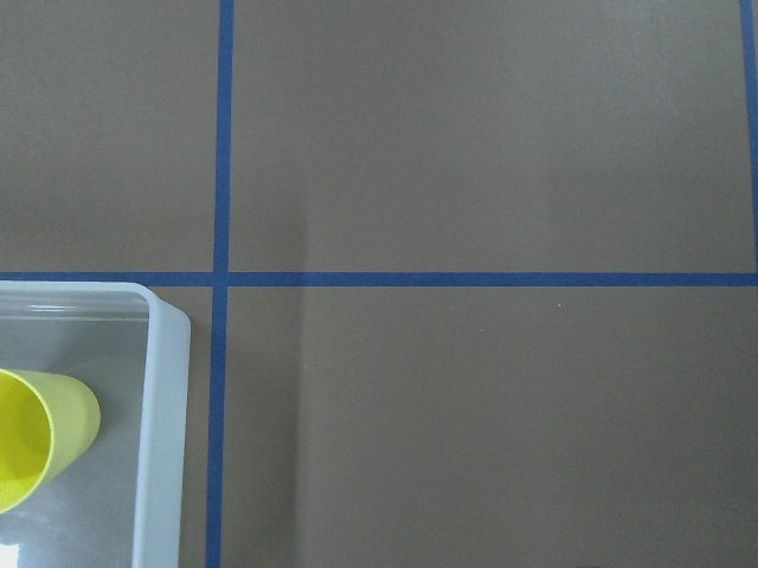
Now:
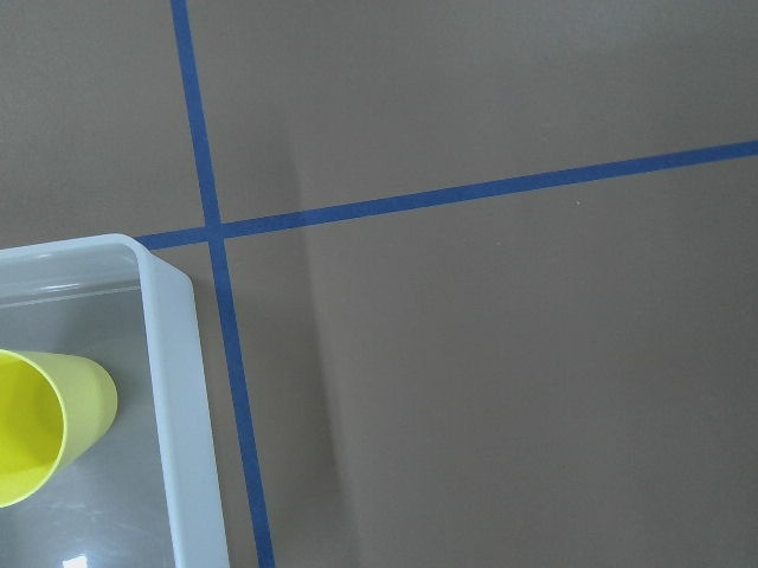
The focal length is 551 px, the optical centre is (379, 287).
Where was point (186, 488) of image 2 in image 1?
[153, 524]
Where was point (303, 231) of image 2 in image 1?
[303, 291]
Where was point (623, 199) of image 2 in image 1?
[600, 308]
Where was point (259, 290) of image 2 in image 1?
[252, 339]
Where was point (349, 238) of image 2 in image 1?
[344, 304]
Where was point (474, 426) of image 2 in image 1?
[432, 500]
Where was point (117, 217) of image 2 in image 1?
[132, 250]
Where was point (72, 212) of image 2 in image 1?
[90, 239]
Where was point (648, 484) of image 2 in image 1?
out of view
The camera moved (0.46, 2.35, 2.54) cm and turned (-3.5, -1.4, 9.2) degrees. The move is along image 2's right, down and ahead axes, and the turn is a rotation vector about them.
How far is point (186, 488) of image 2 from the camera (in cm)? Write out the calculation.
Same point in image 1: (153, 524)
Lens distortion: small
With the camera's turn undone = (153, 524) rotated by (3.5, 1.4, -9.2) degrees = (211, 514)
Shift in y = 514 − 488 = 26 px
Pixels from centre = 514 − 287 = 227 px
Depth = (focal length × move down − pixels from centre × move ahead) ÷ shift = (551 × 2.35 − 227 × 2.54) ÷ 26 = (1294.85 − 576.58) ÷ 26 = 718.27 ÷ 26 = 27.6 cm
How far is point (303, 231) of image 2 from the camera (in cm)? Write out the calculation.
Same point in image 1: (303, 291)
Lens distortion: small
With the camera's turn undone = (303, 291) rotated by (3.5, 1.4, -9.2) degrees = (315, 269)
Shift in y = 269 − 231 = 38 px
Pixels from centre = 269 − 287 = -18 px
Depth = (focal length × move down − pixels from centre × move ahead) ÷ shift = (551 × 2.35 − (-18) × 2.54) ÷ 38 = (1294.85 − (-45.72)) ÷ 38 = 1340.57 ÷ 38 = 35.3 cm
